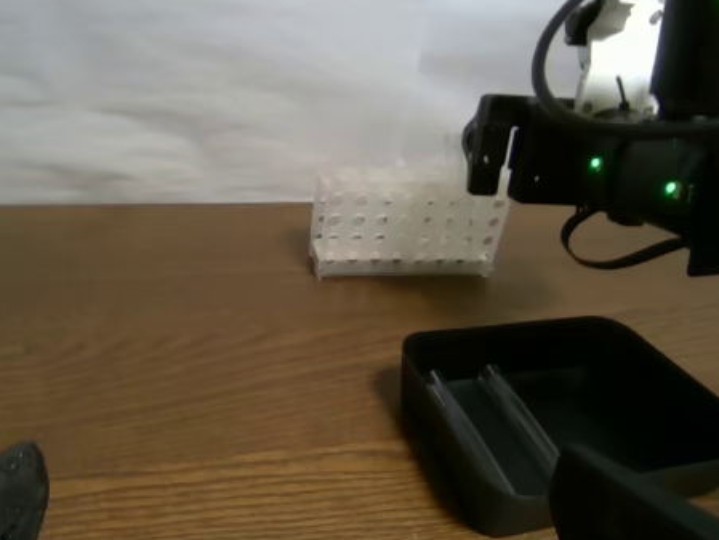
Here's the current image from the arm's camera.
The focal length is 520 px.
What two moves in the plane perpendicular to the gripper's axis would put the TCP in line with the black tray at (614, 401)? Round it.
right 22 cm, down 17 cm

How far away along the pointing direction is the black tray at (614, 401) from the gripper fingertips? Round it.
~24 cm

